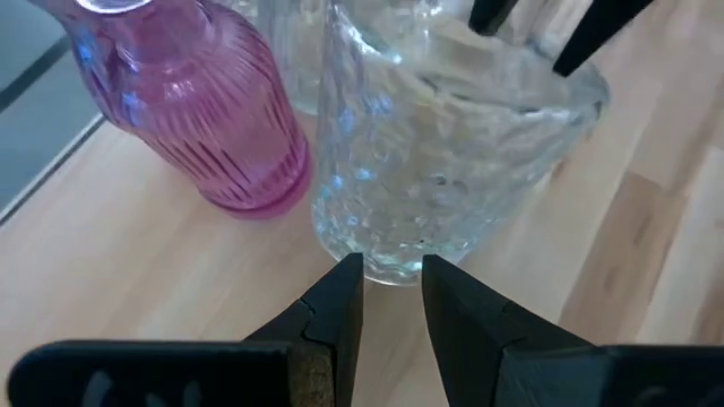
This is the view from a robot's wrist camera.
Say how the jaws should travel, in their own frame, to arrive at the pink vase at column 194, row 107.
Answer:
0.070 m left; 0.044 m up; 0.036 m forward
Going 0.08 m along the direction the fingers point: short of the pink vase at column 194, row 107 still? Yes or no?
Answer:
No
